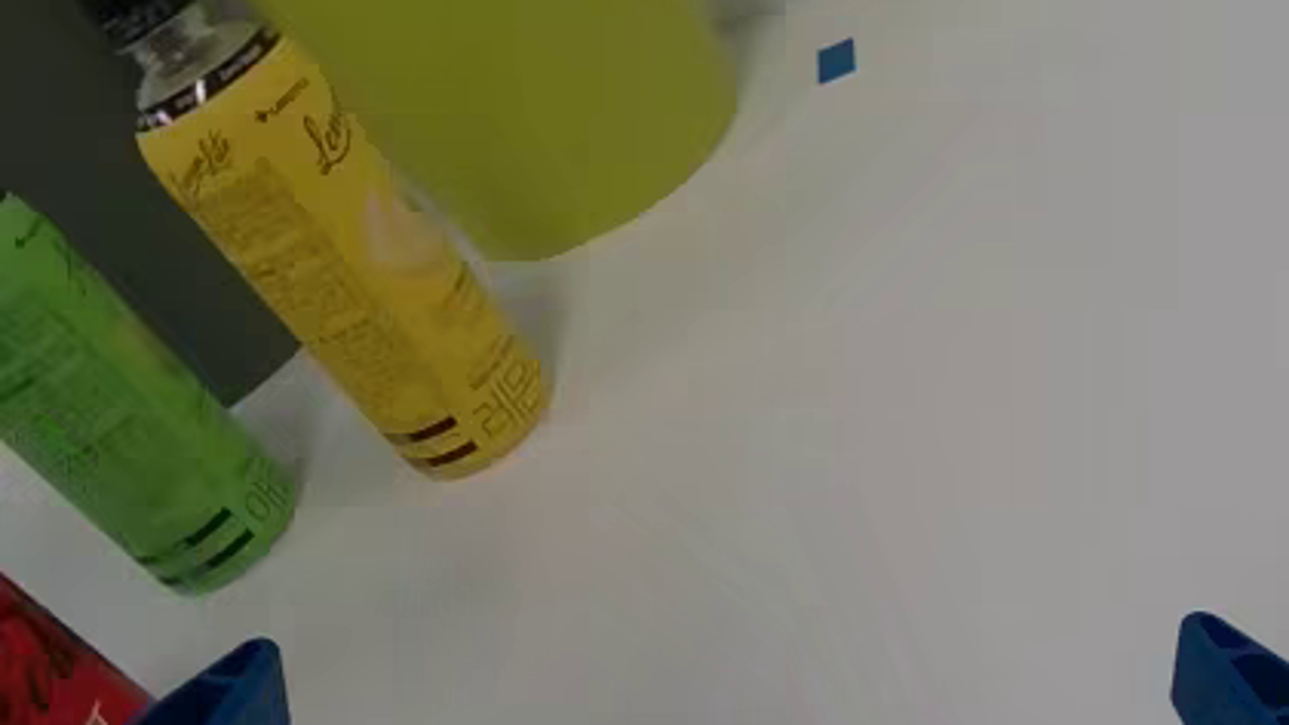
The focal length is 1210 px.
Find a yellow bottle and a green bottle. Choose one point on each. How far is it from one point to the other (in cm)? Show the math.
Yellow bottle: pixel (247, 136), depth ≈ 37.3 cm
Green bottle: pixel (93, 403), depth ≈ 43.2 cm
Gap across the image ≈ 11.8 cm
Depth gap = 43.2 − 37.3 = 5.9 cm
Distance = √(gap across the image² + depth gap²) = √(11.8² + 5.9²) = 13.2 cm
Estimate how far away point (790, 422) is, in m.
0.39
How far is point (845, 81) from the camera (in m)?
0.56
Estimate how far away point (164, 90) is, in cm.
37.2
